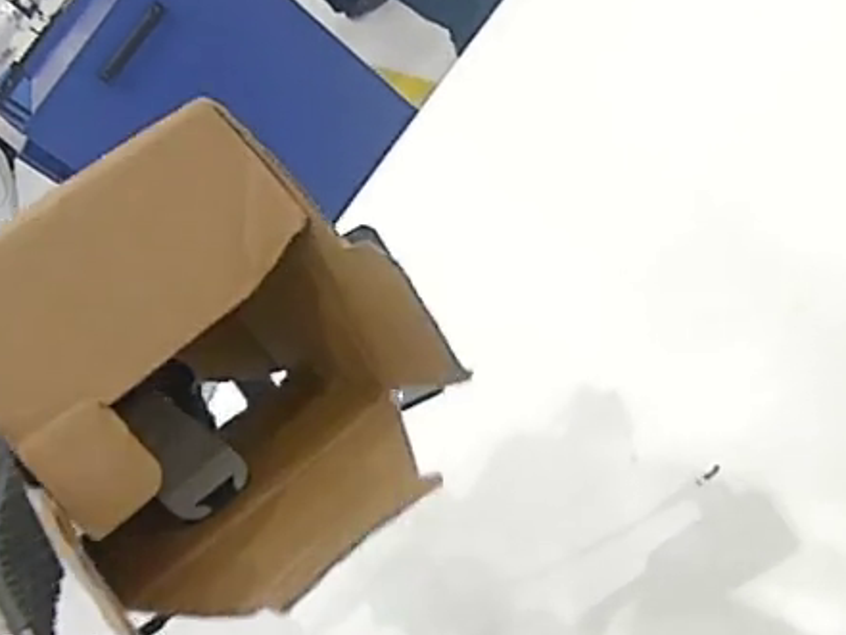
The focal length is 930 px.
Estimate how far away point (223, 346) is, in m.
0.26
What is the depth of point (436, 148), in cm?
72.8
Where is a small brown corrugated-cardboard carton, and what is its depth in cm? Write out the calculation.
Location: (187, 254)
Endpoints: (61, 186), (343, 558)
Apparent size = sqrt((343 - 61)**2 + (558 - 186)**2) = 467 px
Physical size ~ 10.0 cm
Distance = focal length * physical size / apparent size = 930 * 10.0 / 467 = 19.9 cm
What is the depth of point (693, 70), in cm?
55.9
